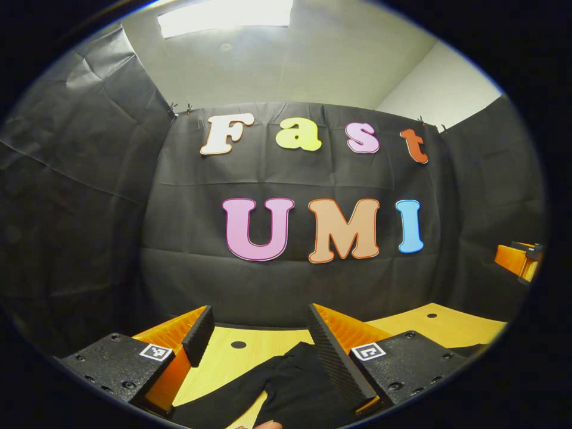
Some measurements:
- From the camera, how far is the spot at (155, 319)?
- 60.3 cm.
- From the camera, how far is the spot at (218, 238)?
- 74.4 cm.
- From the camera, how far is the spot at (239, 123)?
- 91.0 cm.
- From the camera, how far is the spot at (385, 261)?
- 74.9 cm.
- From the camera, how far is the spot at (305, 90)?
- 179.4 cm.
